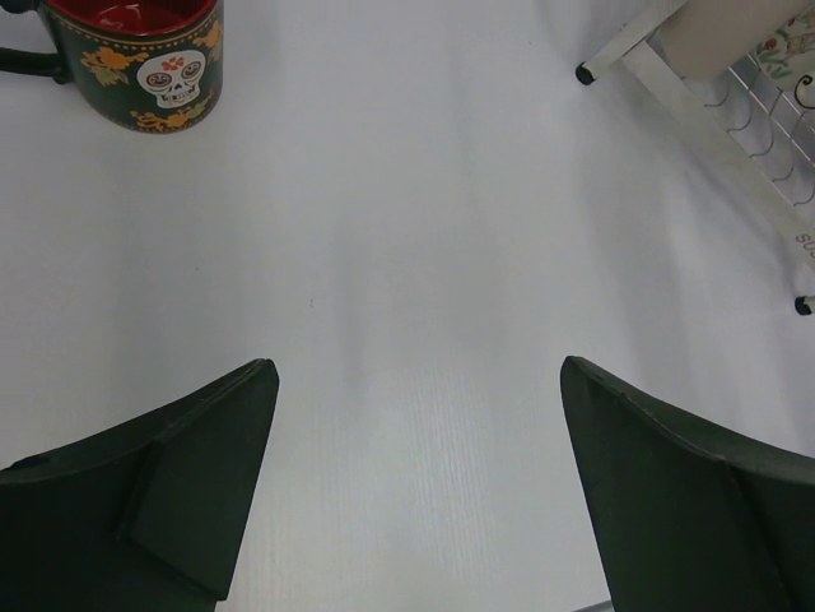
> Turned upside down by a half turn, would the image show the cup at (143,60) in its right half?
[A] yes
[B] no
[A]
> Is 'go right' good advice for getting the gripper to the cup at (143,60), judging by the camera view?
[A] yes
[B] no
[B]
